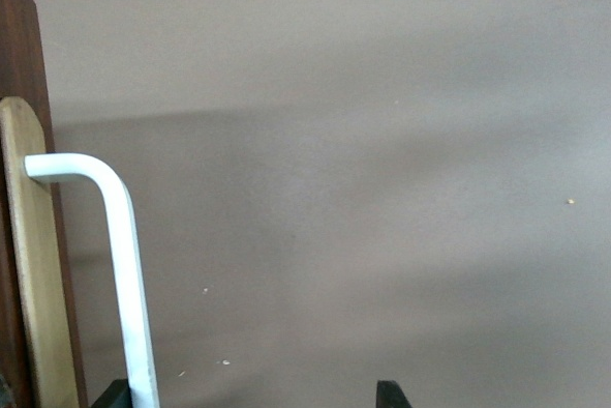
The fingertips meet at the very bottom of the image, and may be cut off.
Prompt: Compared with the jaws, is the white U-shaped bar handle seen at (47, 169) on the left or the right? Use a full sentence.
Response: In the photo, the white U-shaped bar handle seen at (47, 169) is found to the left of the gripper.

